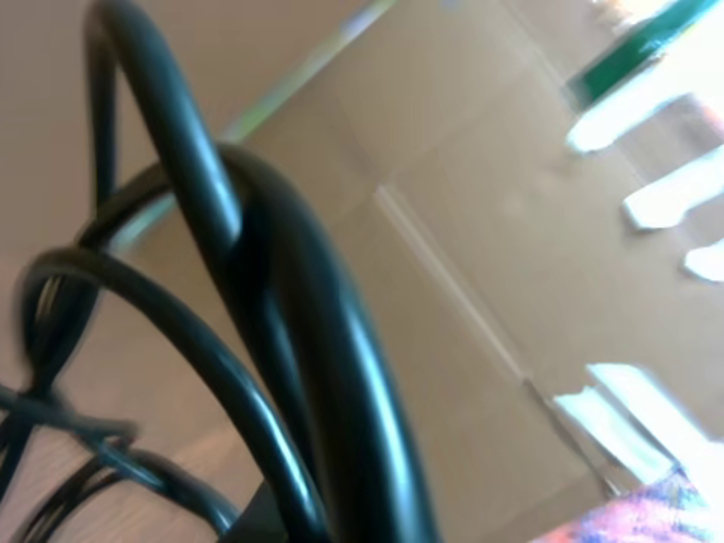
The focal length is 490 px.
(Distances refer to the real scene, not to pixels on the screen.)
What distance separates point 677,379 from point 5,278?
962mm

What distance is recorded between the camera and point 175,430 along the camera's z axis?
2.360ft

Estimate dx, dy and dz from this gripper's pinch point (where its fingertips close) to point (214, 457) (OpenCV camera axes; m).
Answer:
(-0.224, 0.255, 0.654)

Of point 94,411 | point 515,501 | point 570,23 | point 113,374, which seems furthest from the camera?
point 515,501

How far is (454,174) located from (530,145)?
0.390ft

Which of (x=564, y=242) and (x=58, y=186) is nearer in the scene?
(x=58, y=186)

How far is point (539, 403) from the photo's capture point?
0.778 m

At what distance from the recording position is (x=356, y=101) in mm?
801

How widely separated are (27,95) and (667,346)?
875 mm

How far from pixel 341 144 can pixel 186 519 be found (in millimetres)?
599

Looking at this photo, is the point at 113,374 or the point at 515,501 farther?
the point at 515,501

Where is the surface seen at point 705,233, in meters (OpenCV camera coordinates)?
(0.489, -0.055, 0.716)

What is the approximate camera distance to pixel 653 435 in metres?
0.749

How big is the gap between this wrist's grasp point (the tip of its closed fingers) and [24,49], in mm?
507

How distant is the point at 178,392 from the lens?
773mm

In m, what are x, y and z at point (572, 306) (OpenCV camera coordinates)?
(0.319, 0.054, 0.759)

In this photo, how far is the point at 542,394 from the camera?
776 mm

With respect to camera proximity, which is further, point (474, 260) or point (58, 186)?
point (474, 260)

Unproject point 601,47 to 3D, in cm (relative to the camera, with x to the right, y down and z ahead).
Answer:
(34.9, -32.8, 72.8)

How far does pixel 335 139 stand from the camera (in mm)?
812

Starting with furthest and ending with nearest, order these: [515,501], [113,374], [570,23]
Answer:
[515,501] > [570,23] > [113,374]

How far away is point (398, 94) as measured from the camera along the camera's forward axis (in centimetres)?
78.8

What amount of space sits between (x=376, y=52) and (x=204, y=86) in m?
0.293

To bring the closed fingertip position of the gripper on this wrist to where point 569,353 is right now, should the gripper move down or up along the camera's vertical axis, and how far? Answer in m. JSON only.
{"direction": "down", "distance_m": 0.092}

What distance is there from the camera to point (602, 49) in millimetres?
728

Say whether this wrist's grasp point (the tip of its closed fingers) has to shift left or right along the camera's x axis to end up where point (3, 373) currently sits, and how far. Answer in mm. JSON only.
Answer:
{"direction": "left", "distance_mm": 412}

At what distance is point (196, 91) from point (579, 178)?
1.856 ft
